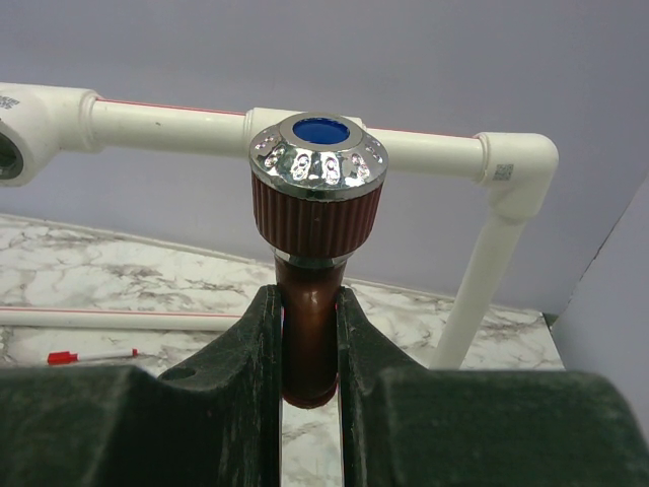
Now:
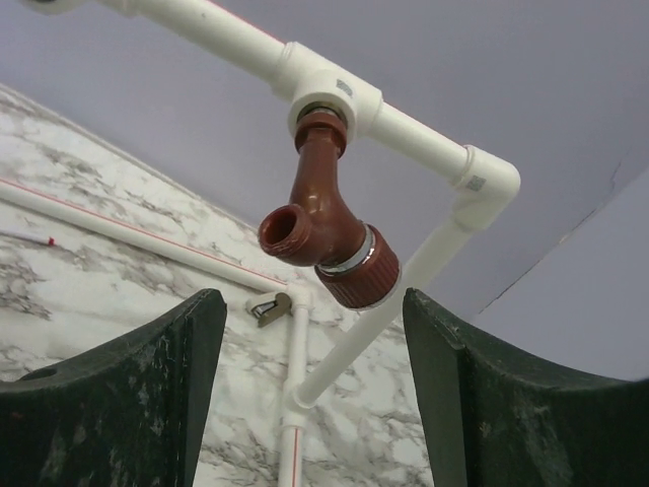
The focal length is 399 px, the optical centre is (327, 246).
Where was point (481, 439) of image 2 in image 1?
on the gripper
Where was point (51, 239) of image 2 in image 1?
[134, 350]
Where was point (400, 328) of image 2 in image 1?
[495, 324]
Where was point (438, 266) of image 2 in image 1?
[499, 268]
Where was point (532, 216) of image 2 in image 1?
[600, 159]
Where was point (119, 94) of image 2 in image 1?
[153, 196]
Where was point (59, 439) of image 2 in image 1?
on the gripper
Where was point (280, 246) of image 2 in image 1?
moved
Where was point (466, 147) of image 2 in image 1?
[479, 137]
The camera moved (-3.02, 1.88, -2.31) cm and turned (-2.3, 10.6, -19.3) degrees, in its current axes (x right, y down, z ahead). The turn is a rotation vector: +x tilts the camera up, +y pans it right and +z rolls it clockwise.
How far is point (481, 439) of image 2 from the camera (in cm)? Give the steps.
Match in image 1: it moves with the camera, so can't triangulate
Depth ≈ 7.3 cm
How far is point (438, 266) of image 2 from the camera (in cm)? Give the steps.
Match in image 1: (499, 268)
Lens distortion: small
Corrected for the turn = (499, 268) rotated by (2.3, -10.6, 19.3) degrees = (405, 292)
Shift in x = 405 - 438 = -33 px
Pixels from centre = 405 - 327 = 78 px
Depth = (focal length * move right - pixels from centre * move ahead) / shift = (399 * (-3.02) - 78 * (-2.31)) / (-33) = (-1204.98 - (-180.18)) / (-33) = -1024.8 / (-33) = 31.1 cm
